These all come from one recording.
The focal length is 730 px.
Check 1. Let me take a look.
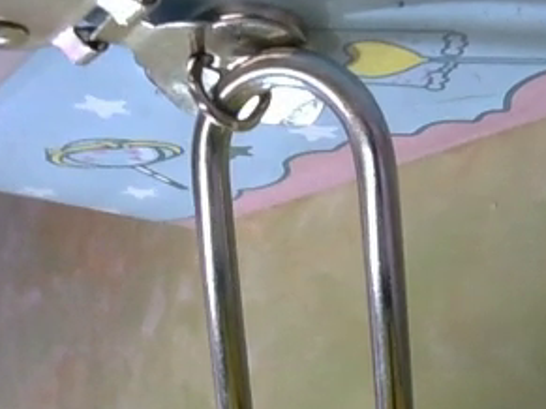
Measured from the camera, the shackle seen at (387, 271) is 7.8 cm away.
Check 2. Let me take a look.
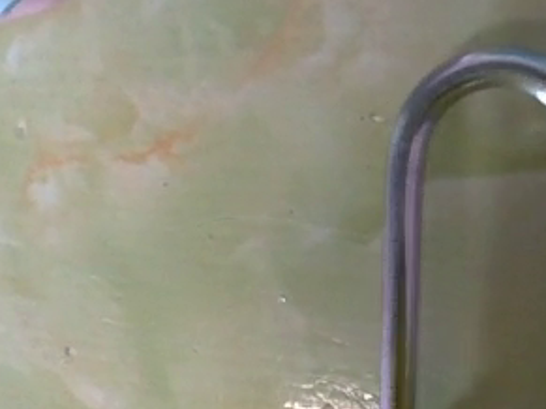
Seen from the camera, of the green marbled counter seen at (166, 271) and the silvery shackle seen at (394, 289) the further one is the green marbled counter.
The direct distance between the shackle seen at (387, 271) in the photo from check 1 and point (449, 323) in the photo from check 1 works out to 3.4 cm.
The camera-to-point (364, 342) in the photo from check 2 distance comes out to 9.2 cm.
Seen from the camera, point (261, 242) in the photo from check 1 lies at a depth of 15.1 cm.
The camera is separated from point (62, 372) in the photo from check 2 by 12.4 cm.
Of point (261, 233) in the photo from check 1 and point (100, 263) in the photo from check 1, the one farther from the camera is point (100, 263) in the photo from check 1.
